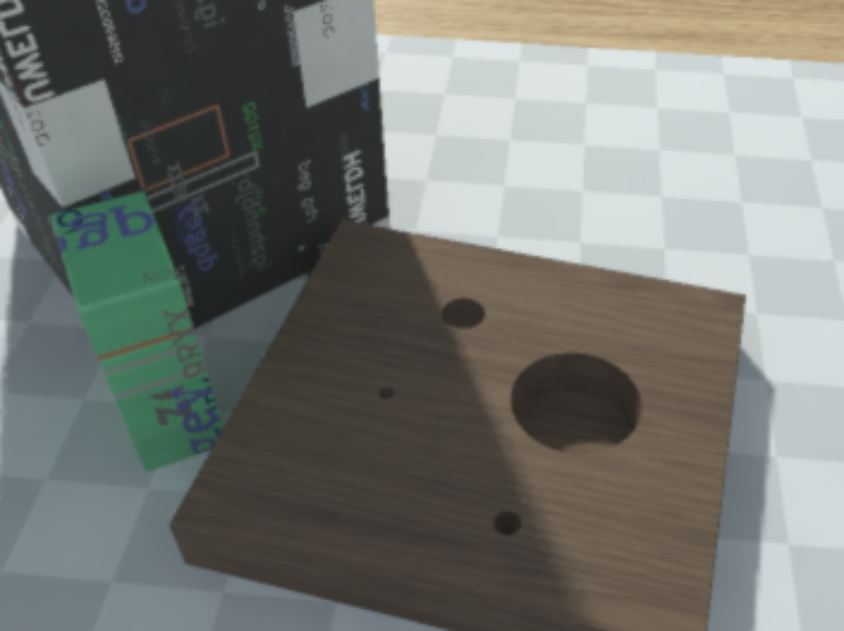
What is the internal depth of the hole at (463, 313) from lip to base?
0.3 inches.
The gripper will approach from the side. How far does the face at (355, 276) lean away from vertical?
90°.
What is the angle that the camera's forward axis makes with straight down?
45°.
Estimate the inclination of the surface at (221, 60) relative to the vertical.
0°.
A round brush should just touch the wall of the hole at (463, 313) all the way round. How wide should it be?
0.5 inches.
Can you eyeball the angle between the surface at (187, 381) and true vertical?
0°.
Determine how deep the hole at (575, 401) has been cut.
0.6 inches.
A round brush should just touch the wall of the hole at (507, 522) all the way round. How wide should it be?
0.3 inches.
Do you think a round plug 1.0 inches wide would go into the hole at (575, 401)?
Yes.
